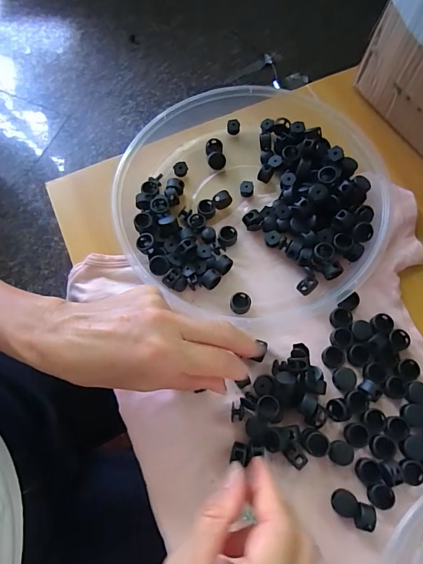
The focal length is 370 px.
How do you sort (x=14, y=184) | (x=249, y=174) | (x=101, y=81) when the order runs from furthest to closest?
(x=101, y=81), (x=14, y=184), (x=249, y=174)

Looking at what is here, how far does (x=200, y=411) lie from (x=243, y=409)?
0.035 metres

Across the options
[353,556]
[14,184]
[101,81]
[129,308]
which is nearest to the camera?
[129,308]

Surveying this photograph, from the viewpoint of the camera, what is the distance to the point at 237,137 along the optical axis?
0.388 m

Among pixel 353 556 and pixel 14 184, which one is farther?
pixel 14 184

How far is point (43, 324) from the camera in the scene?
24.7cm

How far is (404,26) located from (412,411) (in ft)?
1.019

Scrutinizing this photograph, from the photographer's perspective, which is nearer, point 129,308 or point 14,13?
point 129,308

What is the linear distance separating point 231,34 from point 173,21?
7.34 inches

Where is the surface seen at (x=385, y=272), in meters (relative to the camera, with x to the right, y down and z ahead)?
(0.149, -0.008, 0.319)

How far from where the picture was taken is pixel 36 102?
1053 mm

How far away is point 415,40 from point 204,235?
0.763 feet

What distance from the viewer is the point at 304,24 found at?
3.883 ft

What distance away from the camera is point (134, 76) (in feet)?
3.648

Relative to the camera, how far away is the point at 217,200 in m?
0.348

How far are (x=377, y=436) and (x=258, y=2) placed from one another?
1.353 metres

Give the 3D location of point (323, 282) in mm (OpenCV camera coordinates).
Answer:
(98, 0, 324)

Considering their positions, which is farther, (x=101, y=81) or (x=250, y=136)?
(x=101, y=81)

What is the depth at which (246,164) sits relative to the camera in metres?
0.375

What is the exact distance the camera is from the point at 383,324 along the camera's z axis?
1.022ft

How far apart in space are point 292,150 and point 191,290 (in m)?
0.168

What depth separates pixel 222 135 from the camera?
389 mm

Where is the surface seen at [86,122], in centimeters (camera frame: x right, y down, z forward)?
(-35.5, -45.3, 106.0)
